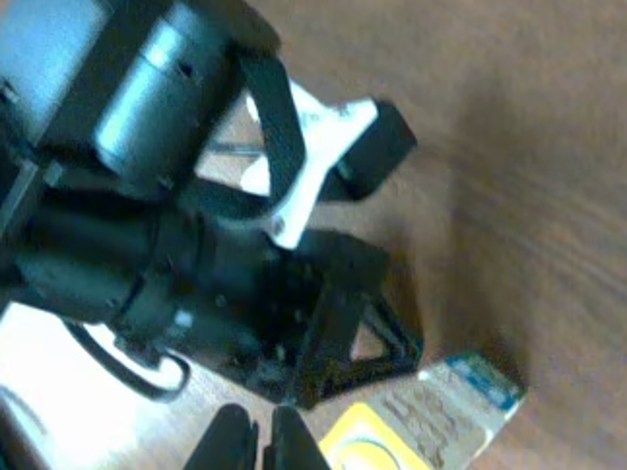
In this image, the depth of pixel (272,57) is roughly 0.182 m.
In this image, the depth of pixel (525,119) is roughly 0.308 m.
Comparing how far pixel (125,24) and pixel (391,76) are from the camera, the farther is pixel (391,76).
From the viewpoint of this photo, pixel (245,156) is 0.368 m away.
